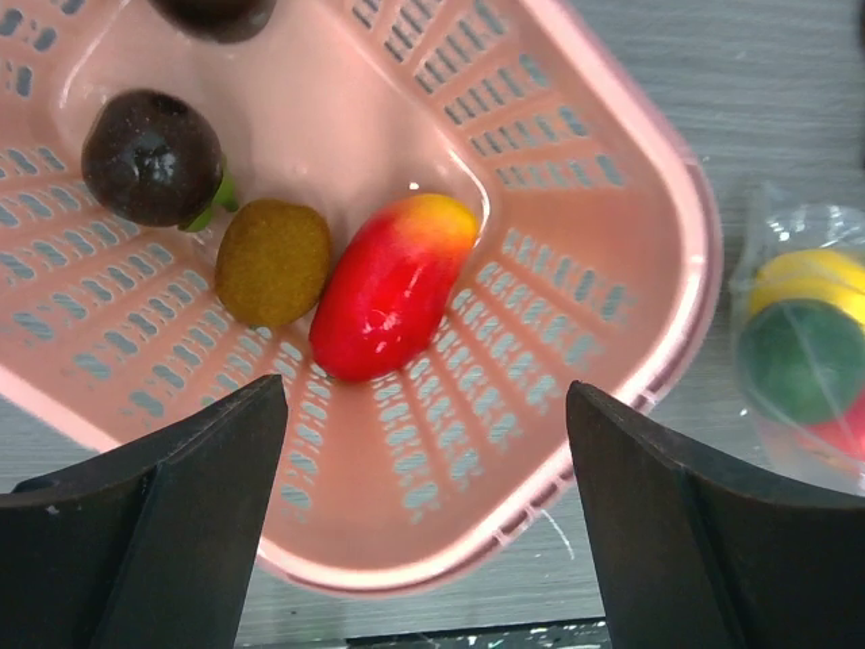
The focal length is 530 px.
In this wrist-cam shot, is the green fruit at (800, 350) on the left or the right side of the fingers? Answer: right
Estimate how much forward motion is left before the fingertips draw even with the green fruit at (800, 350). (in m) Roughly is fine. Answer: 0.08 metres
